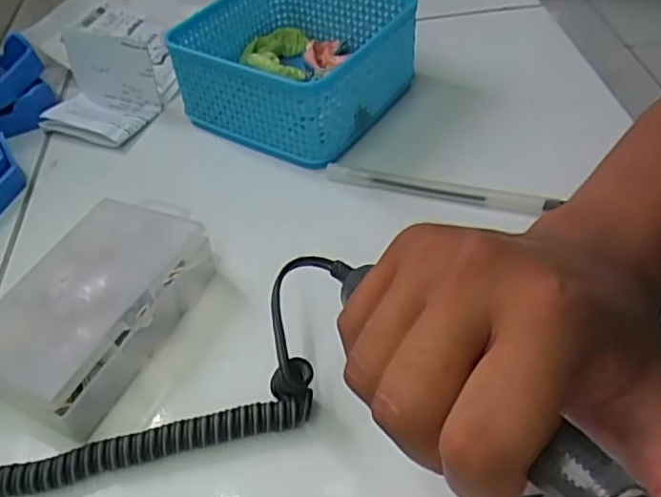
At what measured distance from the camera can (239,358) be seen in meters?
0.31

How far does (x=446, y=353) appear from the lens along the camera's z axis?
17.4cm

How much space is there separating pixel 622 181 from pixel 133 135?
315 millimetres

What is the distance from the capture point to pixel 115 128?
1.410ft

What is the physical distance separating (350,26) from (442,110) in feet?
0.31

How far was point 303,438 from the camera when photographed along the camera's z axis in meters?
0.28

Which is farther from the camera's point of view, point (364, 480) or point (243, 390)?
point (243, 390)

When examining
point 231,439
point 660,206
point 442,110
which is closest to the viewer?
point 660,206

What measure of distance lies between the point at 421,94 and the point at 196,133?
0.534 feet

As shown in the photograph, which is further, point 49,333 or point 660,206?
point 49,333

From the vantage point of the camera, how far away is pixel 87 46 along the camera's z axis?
438 millimetres

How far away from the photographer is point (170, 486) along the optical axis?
0.870 feet

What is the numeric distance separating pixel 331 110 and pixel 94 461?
9.06 inches

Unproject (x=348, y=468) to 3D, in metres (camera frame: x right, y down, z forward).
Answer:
(0.008, 0.094, 0.267)

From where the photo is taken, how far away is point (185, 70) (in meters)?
0.40

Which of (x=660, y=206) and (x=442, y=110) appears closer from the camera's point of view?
(x=660, y=206)

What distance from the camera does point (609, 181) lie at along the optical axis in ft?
0.89

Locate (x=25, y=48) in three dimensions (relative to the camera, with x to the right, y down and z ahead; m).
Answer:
(-0.225, -0.148, 0.454)

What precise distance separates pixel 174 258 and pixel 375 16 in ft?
0.80

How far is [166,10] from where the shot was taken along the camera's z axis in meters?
0.54

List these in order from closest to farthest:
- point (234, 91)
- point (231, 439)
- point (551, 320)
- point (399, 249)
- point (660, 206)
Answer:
1. point (551, 320)
2. point (399, 249)
3. point (660, 206)
4. point (231, 439)
5. point (234, 91)

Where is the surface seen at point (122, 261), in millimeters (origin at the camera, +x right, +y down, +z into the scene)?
(-104, 7, 311)

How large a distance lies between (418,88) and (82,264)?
0.27 metres
